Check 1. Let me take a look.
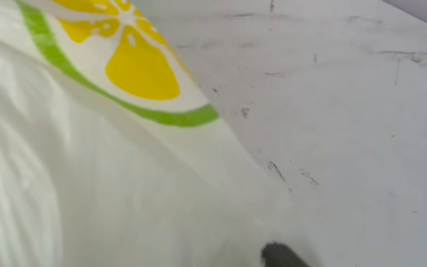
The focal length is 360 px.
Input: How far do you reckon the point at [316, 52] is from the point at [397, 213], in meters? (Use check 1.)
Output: 0.175
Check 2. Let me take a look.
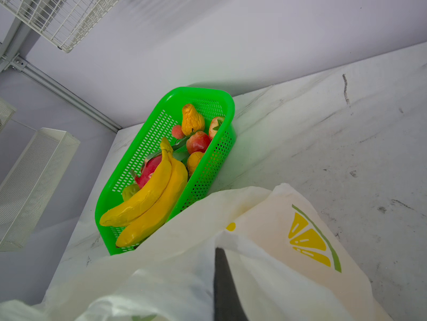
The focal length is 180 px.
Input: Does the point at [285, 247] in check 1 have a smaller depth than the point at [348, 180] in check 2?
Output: Yes
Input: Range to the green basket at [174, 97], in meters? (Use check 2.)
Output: 0.475
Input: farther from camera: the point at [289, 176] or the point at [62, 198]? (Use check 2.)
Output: point at [62, 198]
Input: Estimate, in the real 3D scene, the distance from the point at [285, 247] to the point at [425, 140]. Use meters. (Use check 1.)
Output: 0.466
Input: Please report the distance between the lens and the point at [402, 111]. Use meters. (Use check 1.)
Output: 0.514
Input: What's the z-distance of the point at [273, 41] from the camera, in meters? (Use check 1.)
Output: 0.453
